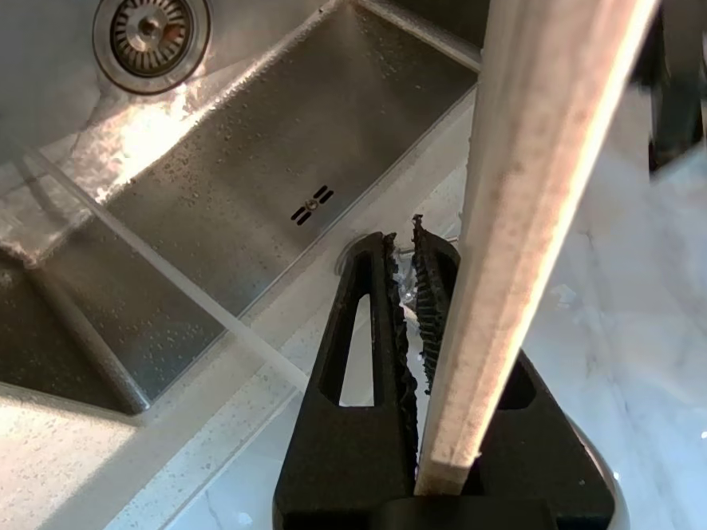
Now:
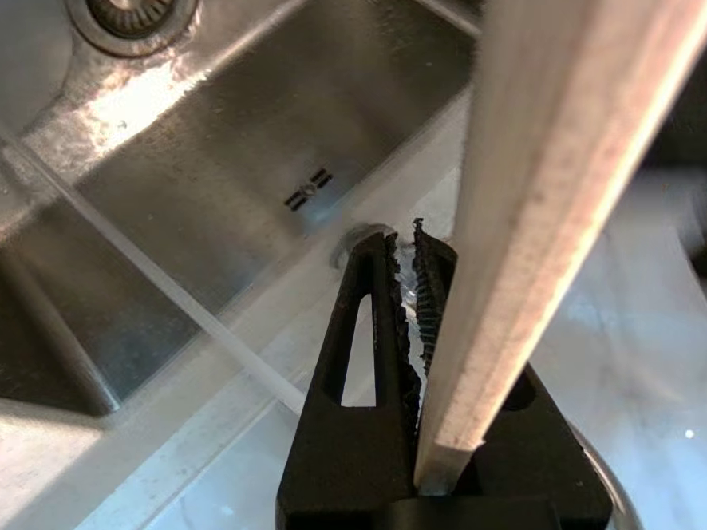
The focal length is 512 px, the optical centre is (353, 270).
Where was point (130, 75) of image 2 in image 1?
[149, 109]
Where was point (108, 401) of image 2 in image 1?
[140, 401]
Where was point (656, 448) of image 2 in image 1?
[642, 434]
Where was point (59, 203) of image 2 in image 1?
[89, 225]
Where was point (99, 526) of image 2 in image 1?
[133, 517]
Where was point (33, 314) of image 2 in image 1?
[69, 326]
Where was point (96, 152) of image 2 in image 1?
[122, 178]
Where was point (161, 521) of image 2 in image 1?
[188, 513]
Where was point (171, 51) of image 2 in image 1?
[184, 86]
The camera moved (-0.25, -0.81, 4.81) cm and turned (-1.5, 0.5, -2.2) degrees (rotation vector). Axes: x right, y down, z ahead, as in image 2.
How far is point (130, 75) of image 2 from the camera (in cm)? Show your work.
Same point in image 1: (149, 109)
Lens distortion: small
With the camera's turn undone = (149, 109) rotated by (1.5, -0.5, 2.2) degrees = (149, 86)
Shift in x = 149 − 130 = 19 px
Pixels from centre = 149 − 353 = -204 px
Depth = (focal length × move right − pixels from centre × move ahead) ÷ shift = (512 × (-0.25) − (-204) × 4.81) ÷ 19 = (-128 − (-981.24)) ÷ 19 = 853.24 ÷ 19 = 44.9 cm
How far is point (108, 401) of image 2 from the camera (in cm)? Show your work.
Same point in image 1: (140, 401)
Lens distortion: small
With the camera's turn undone = (140, 401) rotated by (1.5, -0.5, 2.2) degrees = (131, 379)
Shift in x = 131 − 108 = 23 px
Pixels from centre = 131 − 353 = -222 px
Depth = (focal length × move right − pixels from centre × move ahead) ÷ shift = (512 × (-0.25) − (-222) × 4.81) ÷ 23 = (-128 − (-1067.82)) ÷ 23 = 939.82 ÷ 23 = 40.9 cm
